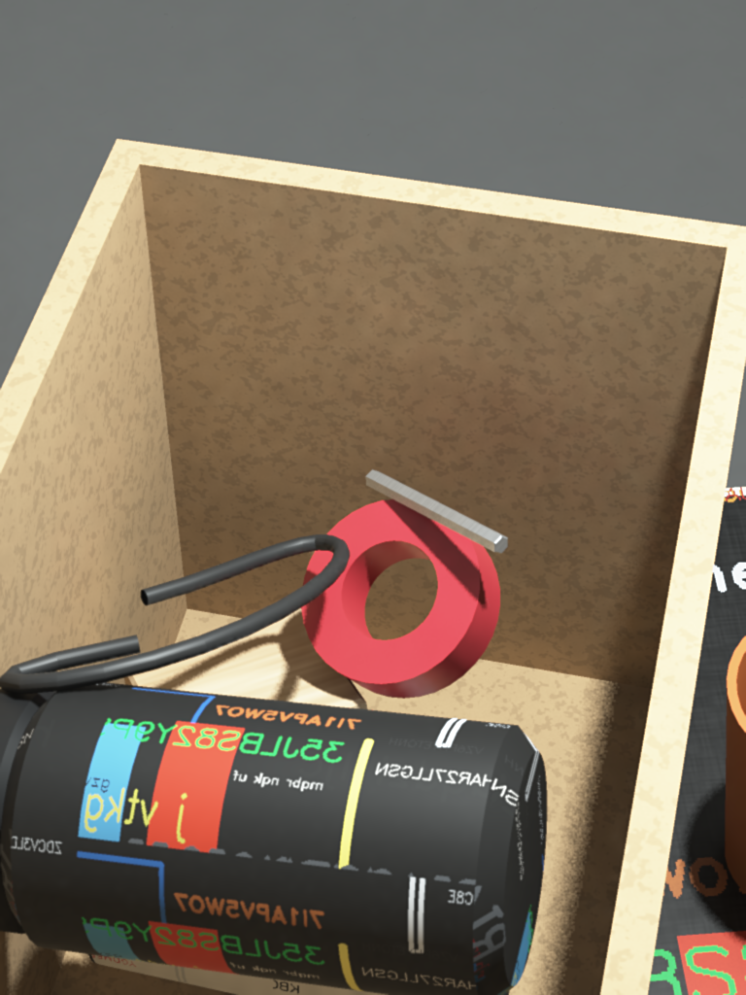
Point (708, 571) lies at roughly 56.8 cm from the camera.
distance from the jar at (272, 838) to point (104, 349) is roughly 19.7 cm
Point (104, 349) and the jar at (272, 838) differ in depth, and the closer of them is the jar at (272, 838).
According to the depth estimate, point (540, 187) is 232.6 cm from the camera.
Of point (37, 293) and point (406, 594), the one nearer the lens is point (406, 594).
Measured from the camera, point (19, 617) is 63.0 cm away.
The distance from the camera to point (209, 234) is 69.2 cm.
